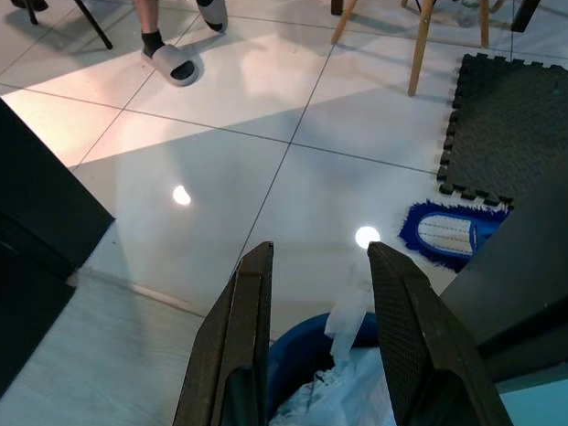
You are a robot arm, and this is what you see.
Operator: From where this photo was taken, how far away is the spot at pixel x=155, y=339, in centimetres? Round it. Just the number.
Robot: 77
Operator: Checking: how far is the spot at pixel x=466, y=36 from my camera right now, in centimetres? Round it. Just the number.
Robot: 117
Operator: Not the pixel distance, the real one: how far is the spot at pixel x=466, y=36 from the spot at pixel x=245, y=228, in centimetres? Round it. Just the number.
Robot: 95
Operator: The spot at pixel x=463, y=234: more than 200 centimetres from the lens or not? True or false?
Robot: False
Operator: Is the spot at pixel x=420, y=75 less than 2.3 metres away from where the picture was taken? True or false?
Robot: True
